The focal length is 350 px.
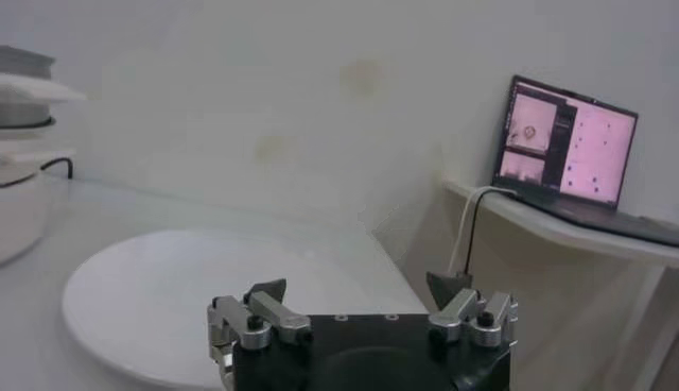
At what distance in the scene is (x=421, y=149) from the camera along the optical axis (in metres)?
0.780

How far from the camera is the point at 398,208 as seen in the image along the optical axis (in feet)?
2.633

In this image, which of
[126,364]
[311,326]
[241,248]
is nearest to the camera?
[311,326]

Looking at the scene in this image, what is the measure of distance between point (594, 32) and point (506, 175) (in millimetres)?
388

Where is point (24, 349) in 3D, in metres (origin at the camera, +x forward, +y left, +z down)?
(0.277, 0.252, 0.118)

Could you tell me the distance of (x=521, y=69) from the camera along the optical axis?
2.564ft

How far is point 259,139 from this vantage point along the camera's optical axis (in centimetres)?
70.9

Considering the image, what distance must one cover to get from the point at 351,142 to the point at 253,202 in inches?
9.52

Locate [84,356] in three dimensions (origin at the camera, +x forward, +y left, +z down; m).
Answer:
(0.281, 0.209, 0.126)

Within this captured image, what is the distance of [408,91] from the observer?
744 mm

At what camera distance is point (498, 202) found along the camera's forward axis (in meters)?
0.612

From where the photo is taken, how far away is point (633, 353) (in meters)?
1.027

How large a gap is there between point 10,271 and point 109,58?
42.7 cm

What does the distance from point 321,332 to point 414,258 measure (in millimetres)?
710

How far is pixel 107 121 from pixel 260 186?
11.90 inches

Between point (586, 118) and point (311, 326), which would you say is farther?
point (586, 118)

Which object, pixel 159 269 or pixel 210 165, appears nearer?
pixel 159 269

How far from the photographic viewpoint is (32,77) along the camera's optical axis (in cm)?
34.2

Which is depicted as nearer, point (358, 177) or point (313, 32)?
point (313, 32)

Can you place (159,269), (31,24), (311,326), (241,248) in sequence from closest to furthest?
(311,326), (159,269), (241,248), (31,24)

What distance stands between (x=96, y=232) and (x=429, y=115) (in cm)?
64.2

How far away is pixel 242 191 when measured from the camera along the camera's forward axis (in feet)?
2.383

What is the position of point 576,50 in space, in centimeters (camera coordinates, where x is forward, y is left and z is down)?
(79.7, -53.3, -34.0)
